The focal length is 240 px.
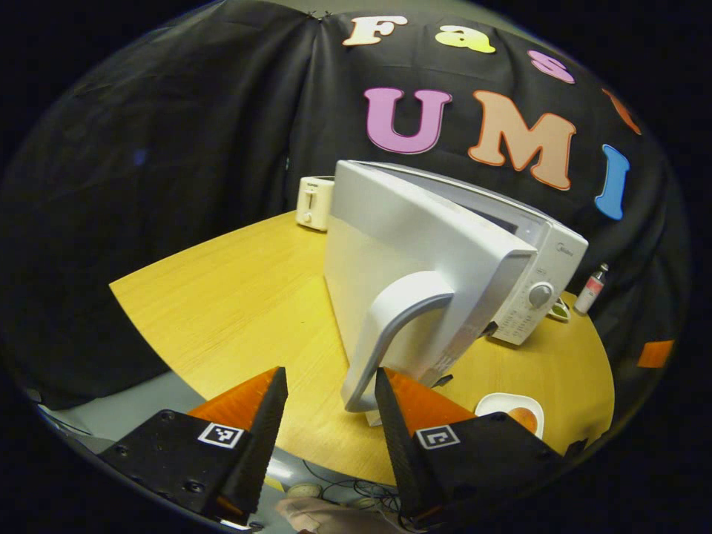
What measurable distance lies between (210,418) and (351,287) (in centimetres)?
21.5

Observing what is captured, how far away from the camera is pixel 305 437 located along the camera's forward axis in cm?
18.1

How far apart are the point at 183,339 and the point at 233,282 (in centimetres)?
16.8

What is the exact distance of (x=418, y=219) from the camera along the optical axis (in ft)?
0.464

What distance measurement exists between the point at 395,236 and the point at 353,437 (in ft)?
0.765

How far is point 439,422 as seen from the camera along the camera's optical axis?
7.8 centimetres

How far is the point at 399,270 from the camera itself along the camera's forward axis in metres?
0.165

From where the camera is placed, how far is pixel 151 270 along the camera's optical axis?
365mm

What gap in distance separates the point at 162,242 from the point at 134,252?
0.351ft

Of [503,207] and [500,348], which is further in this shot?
[500,348]

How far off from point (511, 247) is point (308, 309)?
1.110 ft

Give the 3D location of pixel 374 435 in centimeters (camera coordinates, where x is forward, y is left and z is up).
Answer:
(19.5, -2.5, -20.7)

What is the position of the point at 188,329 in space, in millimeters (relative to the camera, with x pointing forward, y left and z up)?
(272, 244, -104)

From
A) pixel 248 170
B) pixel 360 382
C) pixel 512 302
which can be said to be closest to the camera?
pixel 360 382

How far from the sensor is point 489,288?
9.3 centimetres

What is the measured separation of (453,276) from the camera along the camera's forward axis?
0.113 metres

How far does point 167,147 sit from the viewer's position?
43.1 centimetres

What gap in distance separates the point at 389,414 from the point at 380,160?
33.20 inches

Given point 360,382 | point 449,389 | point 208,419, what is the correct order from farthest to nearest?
point 449,389
point 360,382
point 208,419

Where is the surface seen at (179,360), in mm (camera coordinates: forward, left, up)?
(222, 226, -138)

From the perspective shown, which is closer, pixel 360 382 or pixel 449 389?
pixel 360 382

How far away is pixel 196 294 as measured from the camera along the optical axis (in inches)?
13.52

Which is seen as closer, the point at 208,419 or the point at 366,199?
the point at 208,419
